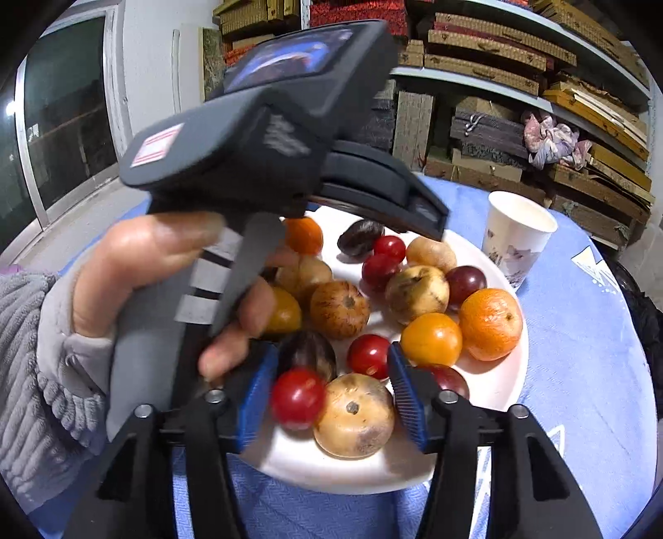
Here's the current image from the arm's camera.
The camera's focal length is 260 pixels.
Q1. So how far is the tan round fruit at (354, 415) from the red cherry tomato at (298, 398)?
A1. 1.0 in

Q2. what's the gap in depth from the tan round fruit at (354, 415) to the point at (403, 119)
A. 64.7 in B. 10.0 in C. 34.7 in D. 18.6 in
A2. C

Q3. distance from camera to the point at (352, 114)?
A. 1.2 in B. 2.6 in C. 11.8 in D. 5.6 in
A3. B

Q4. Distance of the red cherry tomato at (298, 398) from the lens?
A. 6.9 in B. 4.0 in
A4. B

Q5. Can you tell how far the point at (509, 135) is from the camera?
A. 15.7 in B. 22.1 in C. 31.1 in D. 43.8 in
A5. C

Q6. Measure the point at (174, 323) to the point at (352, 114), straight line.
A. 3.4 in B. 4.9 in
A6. A

